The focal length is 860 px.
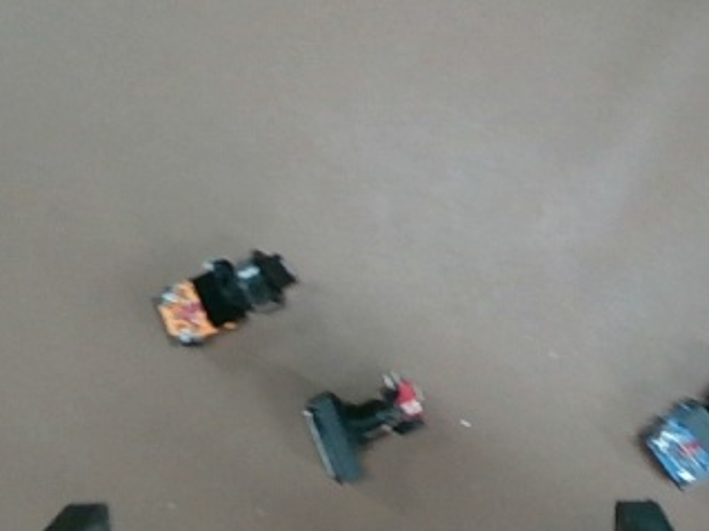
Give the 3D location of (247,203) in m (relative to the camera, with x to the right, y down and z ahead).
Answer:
(-0.064, -0.039, 0.532)

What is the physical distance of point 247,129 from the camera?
1.751ft

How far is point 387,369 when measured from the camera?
520 mm

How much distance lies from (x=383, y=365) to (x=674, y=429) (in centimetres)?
17.1

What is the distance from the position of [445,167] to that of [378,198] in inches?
1.76

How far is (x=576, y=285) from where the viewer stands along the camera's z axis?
510 mm

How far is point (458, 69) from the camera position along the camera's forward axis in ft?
1.709

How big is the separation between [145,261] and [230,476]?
5.51 inches

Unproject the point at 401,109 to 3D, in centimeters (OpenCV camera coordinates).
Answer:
(2.9, -9.6, 52.4)

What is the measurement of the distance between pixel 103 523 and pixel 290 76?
1.348ft

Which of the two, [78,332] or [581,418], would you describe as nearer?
[581,418]

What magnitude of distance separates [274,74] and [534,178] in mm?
173

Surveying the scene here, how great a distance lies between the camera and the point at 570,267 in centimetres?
51.1

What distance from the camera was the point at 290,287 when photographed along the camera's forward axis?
527mm

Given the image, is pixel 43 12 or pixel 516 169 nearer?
pixel 516 169

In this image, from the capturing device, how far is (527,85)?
51.6 centimetres

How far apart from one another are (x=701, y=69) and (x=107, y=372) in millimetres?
406

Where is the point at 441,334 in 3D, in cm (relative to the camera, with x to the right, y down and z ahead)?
(5.3, 4.1, 51.7)

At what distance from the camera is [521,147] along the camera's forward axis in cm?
51.6

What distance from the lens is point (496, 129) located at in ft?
1.698
